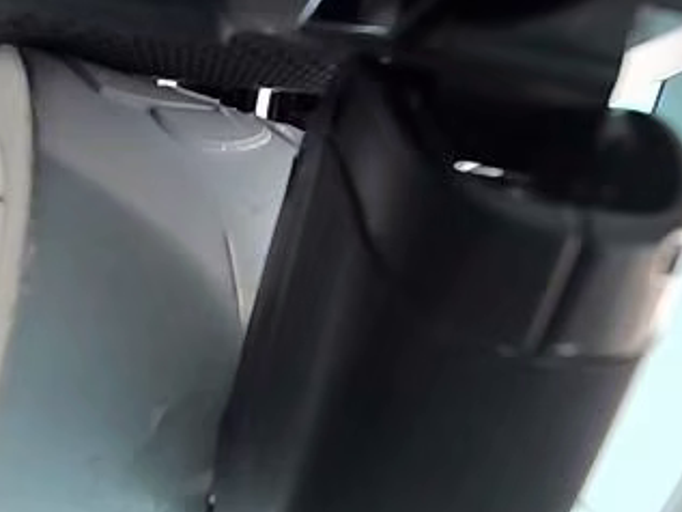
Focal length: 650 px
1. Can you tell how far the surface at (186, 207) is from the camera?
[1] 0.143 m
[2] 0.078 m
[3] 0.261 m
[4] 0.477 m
2
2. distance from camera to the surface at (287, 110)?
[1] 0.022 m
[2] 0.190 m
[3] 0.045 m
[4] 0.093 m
4
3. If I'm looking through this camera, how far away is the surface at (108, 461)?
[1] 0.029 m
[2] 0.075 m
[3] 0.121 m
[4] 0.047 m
2
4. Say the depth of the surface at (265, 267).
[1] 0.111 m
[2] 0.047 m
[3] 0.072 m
3
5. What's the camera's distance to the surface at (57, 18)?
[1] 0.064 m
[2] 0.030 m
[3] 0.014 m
1
